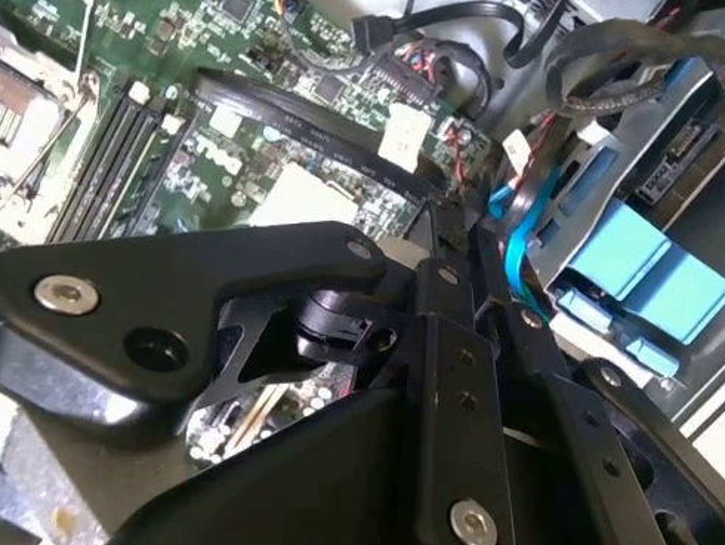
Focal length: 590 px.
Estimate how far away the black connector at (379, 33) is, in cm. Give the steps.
Physical size ≈ 1.9 cm
Opposite edges: (354, 37), (395, 31)
Size in the image = √((395 − 354)² + (37 − 31)²) = 41 px
Depth = focal length × physical size ÷ size in the image = 590 × 1.9 ÷ 41 = 27.3 cm
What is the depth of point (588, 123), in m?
0.231
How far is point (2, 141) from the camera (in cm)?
30.7
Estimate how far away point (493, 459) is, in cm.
7.5
